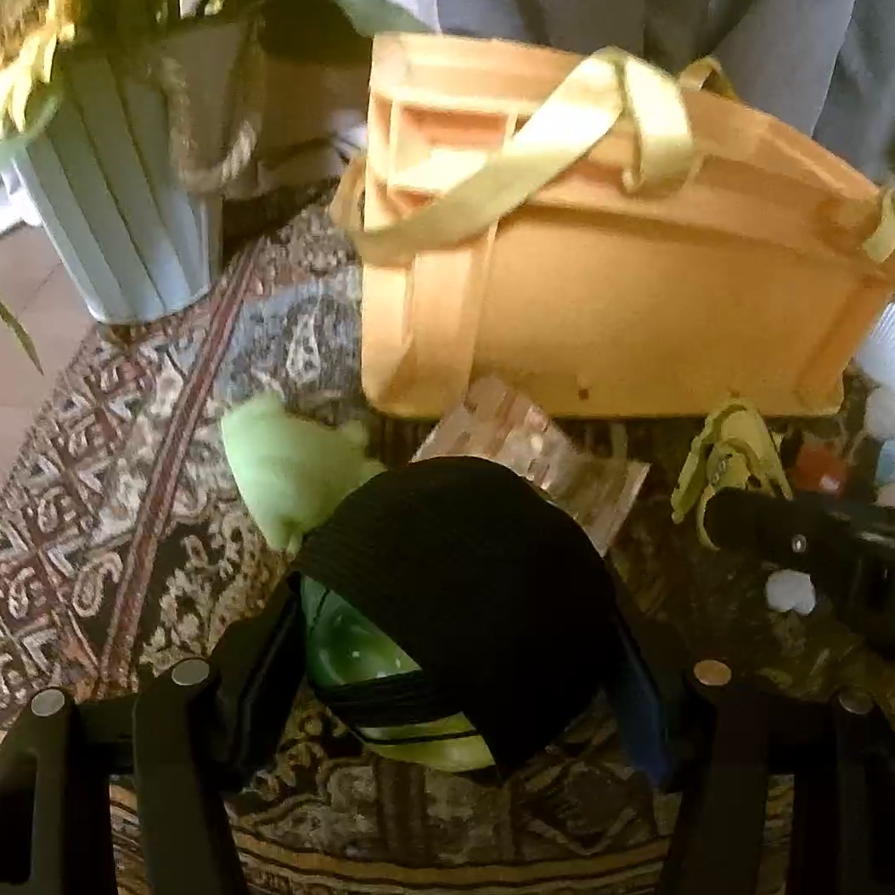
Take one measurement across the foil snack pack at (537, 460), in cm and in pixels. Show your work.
Actual span ≈ 8.3 cm
Edges: (447, 415), (632, 507)
Span in the image = sqrt((632 - 447)^2 + (507 - 415)^2) = 207 px
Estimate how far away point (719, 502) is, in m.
0.143
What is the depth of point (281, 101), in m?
0.316
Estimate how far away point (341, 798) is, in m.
0.133
